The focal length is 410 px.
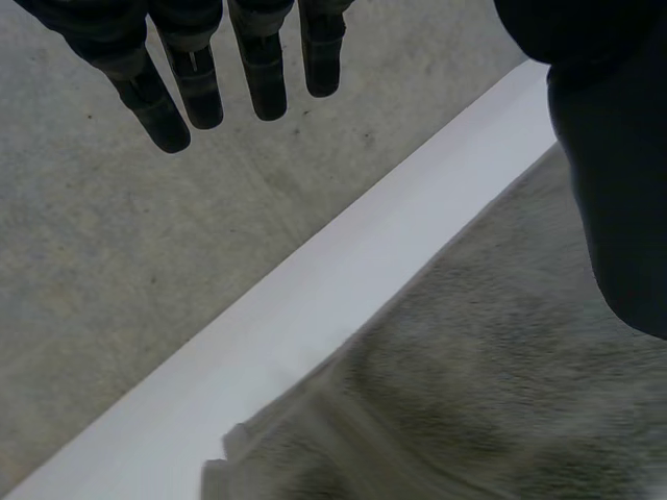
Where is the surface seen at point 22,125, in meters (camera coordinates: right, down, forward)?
(-0.381, -0.157, 0.495)

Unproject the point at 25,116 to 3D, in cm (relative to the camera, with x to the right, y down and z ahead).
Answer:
(-37.8, -16.8, 49.6)

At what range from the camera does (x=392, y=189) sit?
2.064 feet

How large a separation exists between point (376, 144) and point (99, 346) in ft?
1.760

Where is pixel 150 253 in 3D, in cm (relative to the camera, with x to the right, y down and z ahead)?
(-25.5, 0.0, 56.6)

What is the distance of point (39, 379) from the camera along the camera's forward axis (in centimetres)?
51.2

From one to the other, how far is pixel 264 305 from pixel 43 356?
0.934 ft

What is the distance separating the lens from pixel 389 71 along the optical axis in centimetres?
73.5

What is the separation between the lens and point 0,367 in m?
0.495

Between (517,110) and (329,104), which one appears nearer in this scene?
(517,110)

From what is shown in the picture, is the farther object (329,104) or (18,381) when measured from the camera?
(329,104)

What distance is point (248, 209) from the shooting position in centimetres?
62.7

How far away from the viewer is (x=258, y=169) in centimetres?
63.2

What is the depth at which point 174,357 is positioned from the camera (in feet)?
1.857

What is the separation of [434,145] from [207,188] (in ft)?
1.274

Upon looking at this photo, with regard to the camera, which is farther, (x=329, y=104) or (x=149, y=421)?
(x=329, y=104)

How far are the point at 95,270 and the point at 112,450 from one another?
229 millimetres

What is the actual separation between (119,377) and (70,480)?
5.60 inches

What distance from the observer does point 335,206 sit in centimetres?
69.4

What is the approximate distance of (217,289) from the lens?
60.9 centimetres

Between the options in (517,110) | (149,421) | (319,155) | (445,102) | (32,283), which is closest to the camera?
(149,421)

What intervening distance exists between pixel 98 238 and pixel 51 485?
29.1 cm

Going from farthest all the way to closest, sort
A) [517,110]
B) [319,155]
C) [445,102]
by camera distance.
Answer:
[445,102], [319,155], [517,110]
